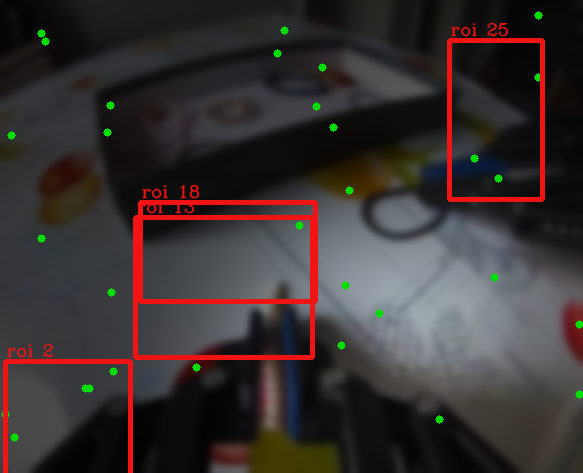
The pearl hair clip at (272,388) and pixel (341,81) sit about 30.0 cm from each other.
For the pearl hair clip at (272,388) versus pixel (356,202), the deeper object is pixel (356,202).
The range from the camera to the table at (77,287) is 13.4 cm.
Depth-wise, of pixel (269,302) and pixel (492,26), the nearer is pixel (269,302).
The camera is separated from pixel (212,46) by 41.7 cm.
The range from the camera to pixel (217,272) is 14.6 cm.
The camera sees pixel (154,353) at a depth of 11.7 cm.
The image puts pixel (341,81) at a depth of 29.4 cm.
